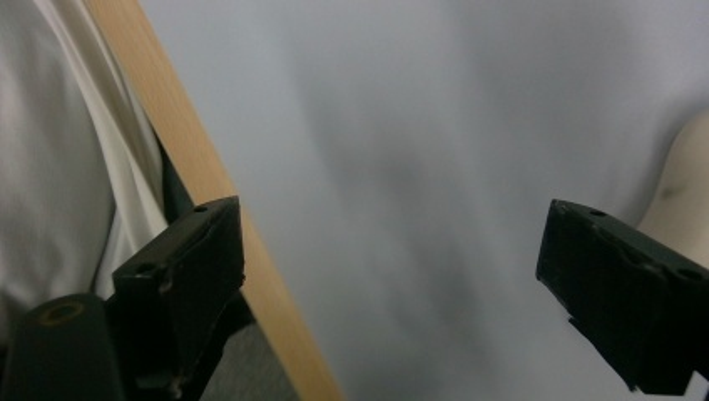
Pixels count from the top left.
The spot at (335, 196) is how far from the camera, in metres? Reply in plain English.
Seen from the camera, the spot at (335, 196) lies at a depth of 0.165 m.
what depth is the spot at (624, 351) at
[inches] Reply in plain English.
The range from the camera to the spot at (624, 351) is 2.7 in.
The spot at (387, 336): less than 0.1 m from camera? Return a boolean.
False
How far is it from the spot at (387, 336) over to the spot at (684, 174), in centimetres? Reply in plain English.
The Euclidean distance from the spot at (387, 336) to the spot at (684, 174) measures 14.0 cm.
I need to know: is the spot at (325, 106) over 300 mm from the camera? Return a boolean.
False
